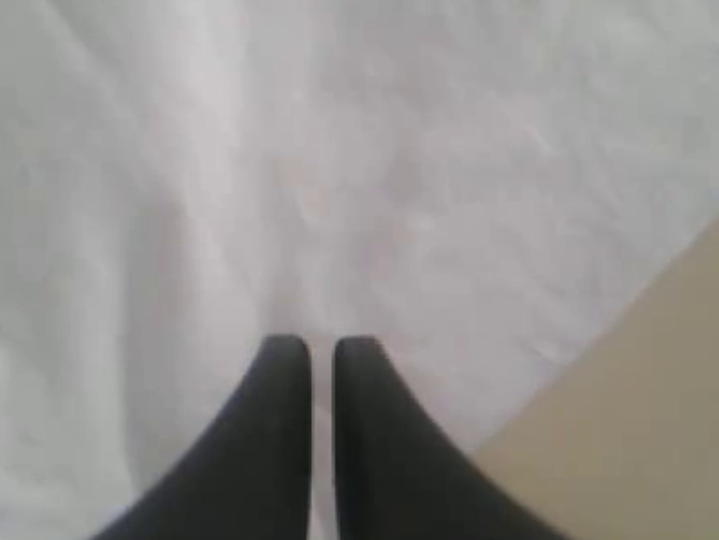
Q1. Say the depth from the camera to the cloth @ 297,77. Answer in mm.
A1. 209 millimeters

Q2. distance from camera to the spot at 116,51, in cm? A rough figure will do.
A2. 19 centimeters

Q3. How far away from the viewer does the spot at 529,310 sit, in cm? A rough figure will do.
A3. 23 centimeters

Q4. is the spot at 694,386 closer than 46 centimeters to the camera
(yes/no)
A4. Yes

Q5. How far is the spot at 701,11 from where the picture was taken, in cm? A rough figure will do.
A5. 25 centimeters

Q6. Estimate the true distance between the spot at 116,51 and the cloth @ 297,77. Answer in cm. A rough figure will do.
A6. 4 centimeters

